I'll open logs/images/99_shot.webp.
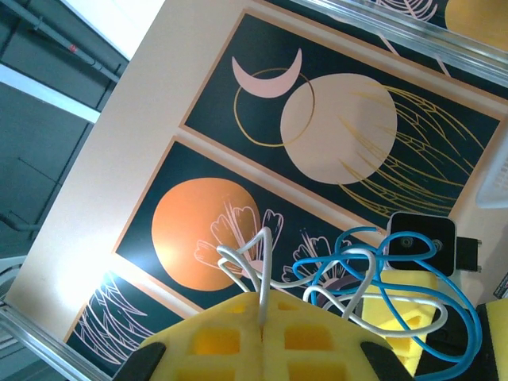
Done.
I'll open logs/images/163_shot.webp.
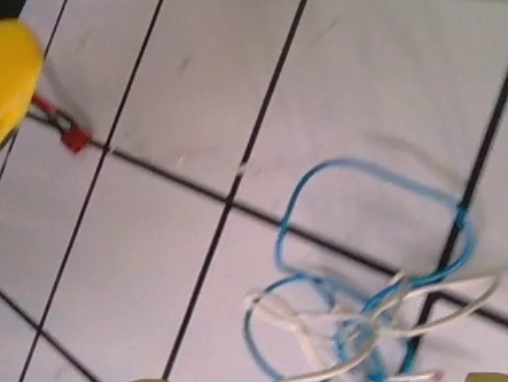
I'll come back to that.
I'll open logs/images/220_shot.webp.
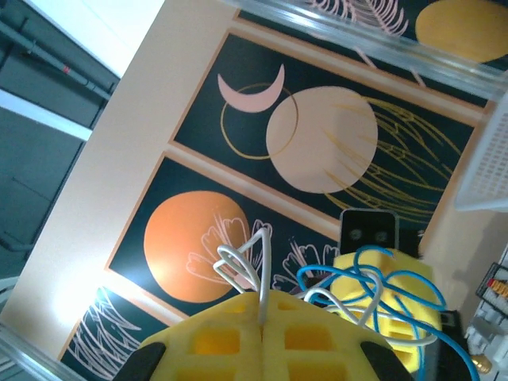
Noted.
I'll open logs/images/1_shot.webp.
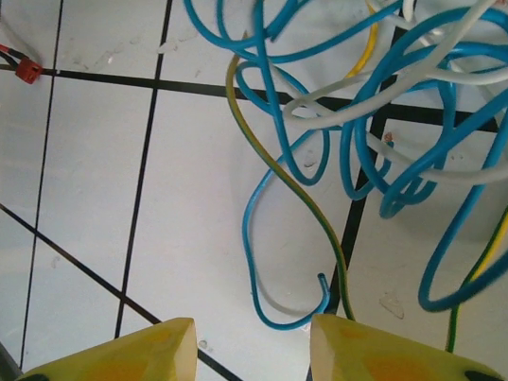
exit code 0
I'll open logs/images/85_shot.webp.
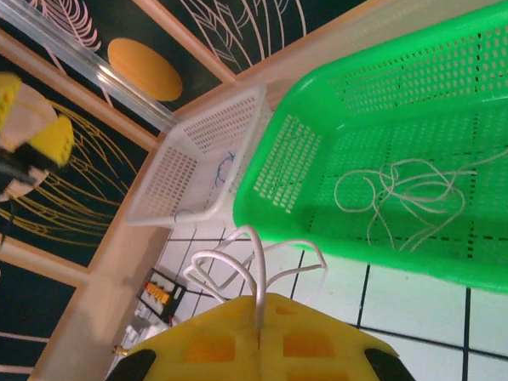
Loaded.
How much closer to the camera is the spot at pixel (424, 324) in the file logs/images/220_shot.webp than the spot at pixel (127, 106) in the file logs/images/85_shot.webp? 67.8 cm
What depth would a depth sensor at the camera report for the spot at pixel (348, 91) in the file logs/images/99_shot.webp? About 69.6 cm
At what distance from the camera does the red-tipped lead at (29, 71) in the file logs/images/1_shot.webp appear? About 22.5 cm
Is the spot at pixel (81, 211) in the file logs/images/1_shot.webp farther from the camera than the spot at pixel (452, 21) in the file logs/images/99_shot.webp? Nope
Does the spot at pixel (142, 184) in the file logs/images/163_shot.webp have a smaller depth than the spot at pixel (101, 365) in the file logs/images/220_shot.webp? Yep
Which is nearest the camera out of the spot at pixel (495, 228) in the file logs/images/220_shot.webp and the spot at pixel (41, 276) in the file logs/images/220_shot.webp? The spot at pixel (495, 228) in the file logs/images/220_shot.webp
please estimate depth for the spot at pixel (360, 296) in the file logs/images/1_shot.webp About 10.5 cm
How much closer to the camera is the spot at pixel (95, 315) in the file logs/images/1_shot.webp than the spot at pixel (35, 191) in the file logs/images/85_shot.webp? 47.9 cm
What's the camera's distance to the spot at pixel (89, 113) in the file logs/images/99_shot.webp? About 215.4 cm
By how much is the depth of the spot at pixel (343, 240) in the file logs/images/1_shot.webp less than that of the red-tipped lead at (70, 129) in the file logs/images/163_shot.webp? 23.8 cm
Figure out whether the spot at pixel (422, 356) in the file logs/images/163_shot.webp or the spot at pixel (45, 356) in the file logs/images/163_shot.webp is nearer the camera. The spot at pixel (422, 356) in the file logs/images/163_shot.webp
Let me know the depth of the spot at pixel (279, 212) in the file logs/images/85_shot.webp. About 47.9 cm
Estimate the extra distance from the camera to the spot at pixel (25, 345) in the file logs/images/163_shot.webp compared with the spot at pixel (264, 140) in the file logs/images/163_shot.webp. About 8.5 cm
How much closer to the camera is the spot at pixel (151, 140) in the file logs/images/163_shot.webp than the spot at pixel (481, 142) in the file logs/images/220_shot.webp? 28.5 cm
